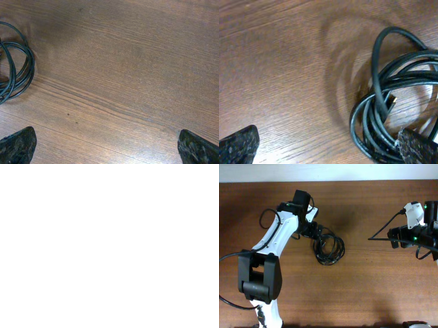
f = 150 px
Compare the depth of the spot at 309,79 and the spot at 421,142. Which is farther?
the spot at 309,79
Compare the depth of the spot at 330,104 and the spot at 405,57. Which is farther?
the spot at 330,104
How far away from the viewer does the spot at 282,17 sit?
15.0 cm
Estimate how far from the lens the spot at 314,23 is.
15.1 cm
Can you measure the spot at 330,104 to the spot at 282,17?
10.5 cm
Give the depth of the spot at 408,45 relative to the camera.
15.7 cm
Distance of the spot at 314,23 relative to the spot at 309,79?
5.8 cm
